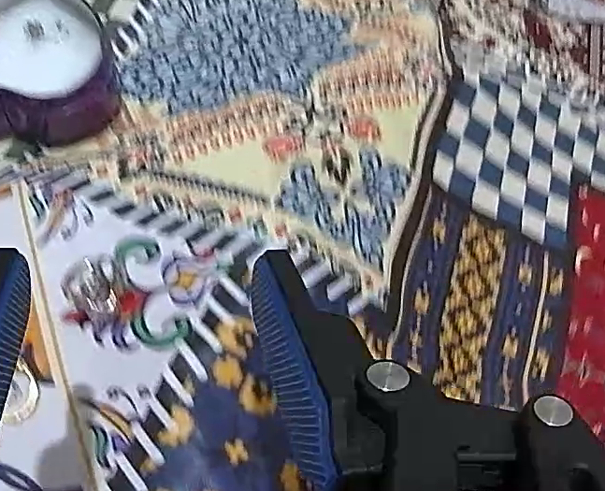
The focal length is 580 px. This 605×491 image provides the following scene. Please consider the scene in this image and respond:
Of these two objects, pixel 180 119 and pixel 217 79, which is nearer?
pixel 180 119

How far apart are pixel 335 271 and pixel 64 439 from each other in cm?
10.5

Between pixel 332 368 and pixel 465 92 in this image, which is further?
pixel 465 92

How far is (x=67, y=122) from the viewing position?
23.4cm

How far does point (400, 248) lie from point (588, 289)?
0.349ft

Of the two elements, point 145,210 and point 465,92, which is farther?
point 465,92

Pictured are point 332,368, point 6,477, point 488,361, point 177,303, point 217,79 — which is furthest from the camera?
point 217,79

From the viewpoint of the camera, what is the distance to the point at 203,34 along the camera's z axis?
0.939 feet

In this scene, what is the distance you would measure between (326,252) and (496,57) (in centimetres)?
23.1

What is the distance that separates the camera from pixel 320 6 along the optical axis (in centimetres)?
31.9

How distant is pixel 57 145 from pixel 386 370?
0.683 feet

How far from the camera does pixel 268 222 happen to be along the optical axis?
206mm

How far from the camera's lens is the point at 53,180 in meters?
0.206

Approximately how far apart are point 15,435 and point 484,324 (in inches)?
7.20

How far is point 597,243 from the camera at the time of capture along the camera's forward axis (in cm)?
27.3

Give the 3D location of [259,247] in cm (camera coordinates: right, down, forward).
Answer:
(-1.5, 0.1, 20.3)

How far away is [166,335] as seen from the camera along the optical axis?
7.06 inches

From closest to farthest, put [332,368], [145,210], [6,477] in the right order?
[332,368]
[6,477]
[145,210]

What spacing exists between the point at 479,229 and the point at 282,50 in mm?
132

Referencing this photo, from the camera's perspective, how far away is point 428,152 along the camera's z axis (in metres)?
0.259

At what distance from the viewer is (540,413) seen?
82 millimetres

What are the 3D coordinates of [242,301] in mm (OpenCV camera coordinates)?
(-19, 18, 189)

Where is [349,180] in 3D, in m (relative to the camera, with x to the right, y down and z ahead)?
(0.019, -0.025, 0.232)
